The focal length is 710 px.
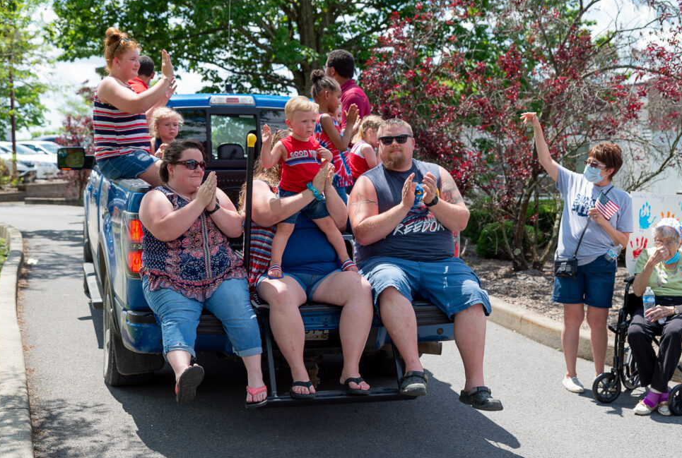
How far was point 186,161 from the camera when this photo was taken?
14.4 feet

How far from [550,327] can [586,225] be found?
168 cm

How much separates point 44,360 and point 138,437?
79.5 inches

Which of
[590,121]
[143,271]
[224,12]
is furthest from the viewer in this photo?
[224,12]

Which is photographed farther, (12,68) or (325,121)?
(12,68)

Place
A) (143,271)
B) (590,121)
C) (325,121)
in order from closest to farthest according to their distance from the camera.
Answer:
(143,271) < (325,121) < (590,121)

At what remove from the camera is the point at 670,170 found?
35.1ft

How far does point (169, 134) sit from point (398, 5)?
10.1 metres

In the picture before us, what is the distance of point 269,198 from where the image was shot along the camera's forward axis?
4536 millimetres

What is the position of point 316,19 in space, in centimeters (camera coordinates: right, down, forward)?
(-52, -458, 1557)

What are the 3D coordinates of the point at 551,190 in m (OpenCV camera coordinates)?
(3.05, -0.55, 10.30)

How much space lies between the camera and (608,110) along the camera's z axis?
29.0ft

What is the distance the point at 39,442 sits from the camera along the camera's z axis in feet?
14.2

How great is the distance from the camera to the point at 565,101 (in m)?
8.58

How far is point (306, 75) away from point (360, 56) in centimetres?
212

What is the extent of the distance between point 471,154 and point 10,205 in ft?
63.8

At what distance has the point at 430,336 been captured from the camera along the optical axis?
455 centimetres

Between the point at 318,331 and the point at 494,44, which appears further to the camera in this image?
the point at 494,44

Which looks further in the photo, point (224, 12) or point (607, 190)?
point (224, 12)

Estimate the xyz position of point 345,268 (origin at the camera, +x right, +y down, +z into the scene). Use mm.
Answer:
(28, 257, 4628)

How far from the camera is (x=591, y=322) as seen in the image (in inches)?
219

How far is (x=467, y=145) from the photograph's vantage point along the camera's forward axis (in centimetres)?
988

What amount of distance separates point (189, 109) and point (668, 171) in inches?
273
